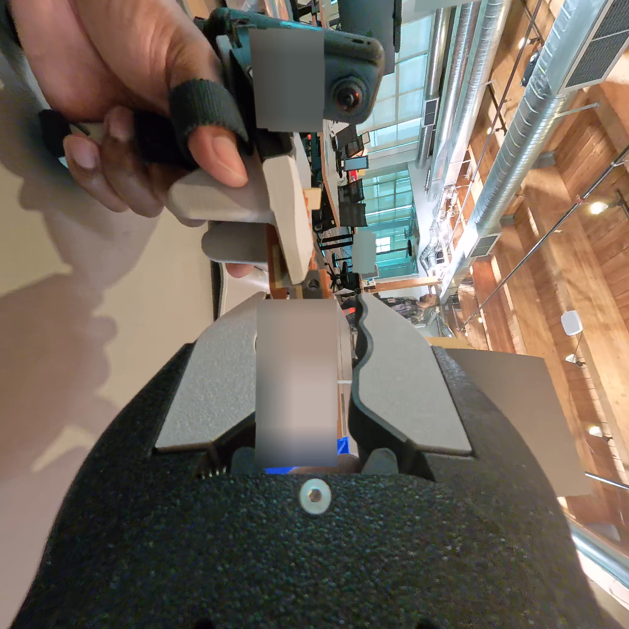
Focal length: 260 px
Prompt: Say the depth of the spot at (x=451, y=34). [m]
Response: 4.474 meters

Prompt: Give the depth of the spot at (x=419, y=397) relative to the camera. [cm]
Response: 7.4 centimeters

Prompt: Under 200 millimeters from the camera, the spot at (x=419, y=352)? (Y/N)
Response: Y

